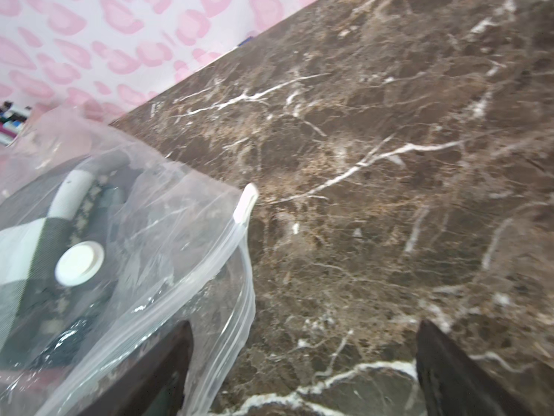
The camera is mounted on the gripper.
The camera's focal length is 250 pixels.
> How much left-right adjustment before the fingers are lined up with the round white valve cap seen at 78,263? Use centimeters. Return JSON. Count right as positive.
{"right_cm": -29.1}
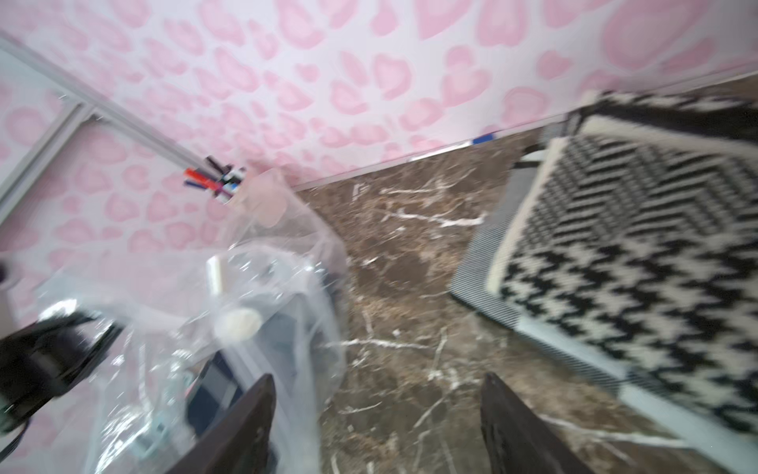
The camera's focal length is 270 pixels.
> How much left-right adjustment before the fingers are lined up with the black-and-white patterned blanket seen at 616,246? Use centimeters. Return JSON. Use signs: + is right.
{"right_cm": 17.3}
